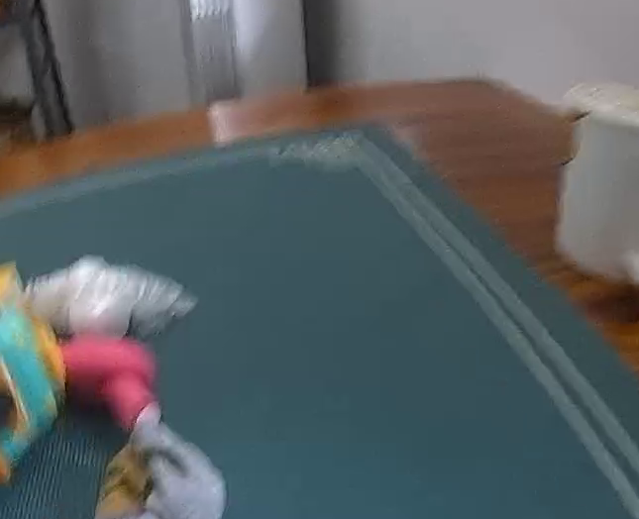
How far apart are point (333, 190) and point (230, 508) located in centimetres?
29.3

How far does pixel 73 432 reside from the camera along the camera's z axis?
25.0 cm

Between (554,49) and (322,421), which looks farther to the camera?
(554,49)

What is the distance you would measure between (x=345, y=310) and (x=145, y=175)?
0.942 feet

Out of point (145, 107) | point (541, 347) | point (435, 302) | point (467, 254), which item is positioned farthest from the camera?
point (145, 107)

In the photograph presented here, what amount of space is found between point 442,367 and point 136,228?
259 mm

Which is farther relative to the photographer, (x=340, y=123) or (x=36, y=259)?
(x=340, y=123)

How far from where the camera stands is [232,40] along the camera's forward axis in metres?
1.291

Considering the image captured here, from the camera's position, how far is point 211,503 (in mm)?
182

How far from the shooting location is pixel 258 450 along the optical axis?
237 millimetres

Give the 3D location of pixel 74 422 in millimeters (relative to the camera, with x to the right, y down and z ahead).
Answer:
(-112, 72, 256)

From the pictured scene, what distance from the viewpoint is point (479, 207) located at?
433mm

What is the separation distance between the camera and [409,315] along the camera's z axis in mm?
315

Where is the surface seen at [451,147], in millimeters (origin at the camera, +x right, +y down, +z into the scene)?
(121, -106, 549)

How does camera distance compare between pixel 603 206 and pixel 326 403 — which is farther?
pixel 603 206

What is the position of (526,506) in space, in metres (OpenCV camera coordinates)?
(0.079, 0.088, 0.203)

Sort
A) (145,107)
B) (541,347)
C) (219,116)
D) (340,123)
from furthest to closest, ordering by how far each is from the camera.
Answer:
(145,107) > (219,116) > (340,123) > (541,347)

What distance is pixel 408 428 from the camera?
0.798ft

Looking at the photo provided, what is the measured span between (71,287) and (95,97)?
4.864ft

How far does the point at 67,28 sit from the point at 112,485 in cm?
167.9

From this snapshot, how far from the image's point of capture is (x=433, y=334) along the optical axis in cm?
30.0

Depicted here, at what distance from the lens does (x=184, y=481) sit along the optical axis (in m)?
0.179

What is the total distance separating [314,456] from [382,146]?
365mm
